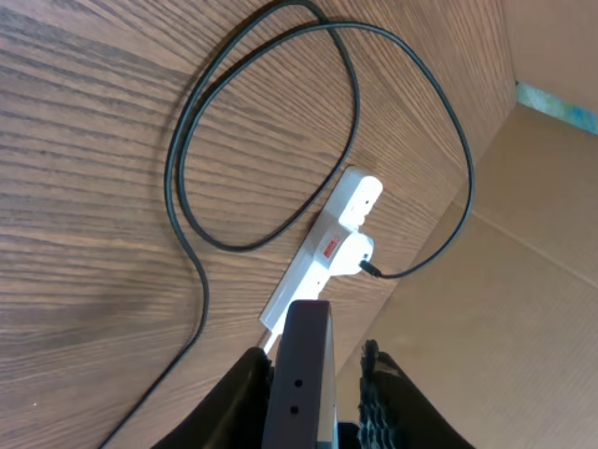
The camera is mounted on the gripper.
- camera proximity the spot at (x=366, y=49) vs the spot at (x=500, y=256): The spot at (x=366, y=49)
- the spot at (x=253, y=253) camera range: 390 mm
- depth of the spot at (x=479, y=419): 669 mm
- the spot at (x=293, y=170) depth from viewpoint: 363 mm
